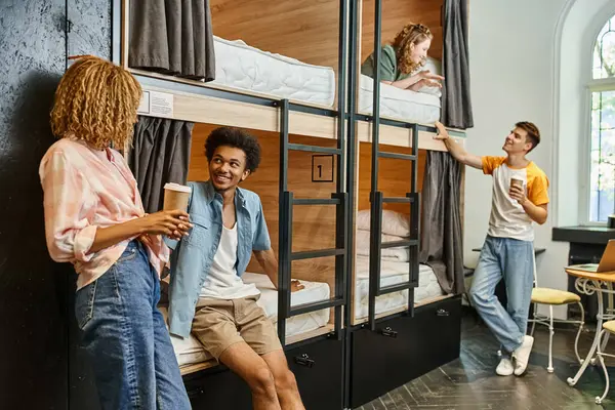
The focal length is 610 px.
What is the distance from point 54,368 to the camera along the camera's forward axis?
226 centimetres

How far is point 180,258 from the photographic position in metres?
2.69

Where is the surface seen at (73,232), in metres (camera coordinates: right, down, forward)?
(-0.72, 0.08, 1.87)

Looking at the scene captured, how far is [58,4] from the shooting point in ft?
7.29

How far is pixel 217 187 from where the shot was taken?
288 centimetres

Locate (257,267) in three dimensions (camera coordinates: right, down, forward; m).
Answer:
(-0.32, 0.40, 3.95)

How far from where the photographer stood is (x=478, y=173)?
6.16m

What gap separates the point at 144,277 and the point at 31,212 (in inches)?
20.3

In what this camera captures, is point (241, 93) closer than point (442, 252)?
Yes

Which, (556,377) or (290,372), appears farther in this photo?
(556,377)

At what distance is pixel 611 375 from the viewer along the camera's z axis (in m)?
4.24

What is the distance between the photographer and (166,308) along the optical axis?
296cm

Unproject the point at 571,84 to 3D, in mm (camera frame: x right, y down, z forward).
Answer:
(2554, -1165, 5887)

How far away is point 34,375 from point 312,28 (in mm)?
2413

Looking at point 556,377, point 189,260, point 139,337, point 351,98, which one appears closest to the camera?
point 139,337

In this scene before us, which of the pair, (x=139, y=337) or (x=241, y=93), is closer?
(x=139, y=337)

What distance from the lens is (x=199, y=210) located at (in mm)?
2785

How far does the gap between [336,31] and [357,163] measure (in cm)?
77

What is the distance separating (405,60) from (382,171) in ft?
3.15

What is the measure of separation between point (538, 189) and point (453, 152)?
64cm

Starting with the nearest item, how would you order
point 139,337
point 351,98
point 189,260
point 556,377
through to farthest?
point 139,337, point 189,260, point 351,98, point 556,377

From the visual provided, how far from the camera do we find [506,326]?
4.28m

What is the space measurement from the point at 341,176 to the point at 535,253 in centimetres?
311
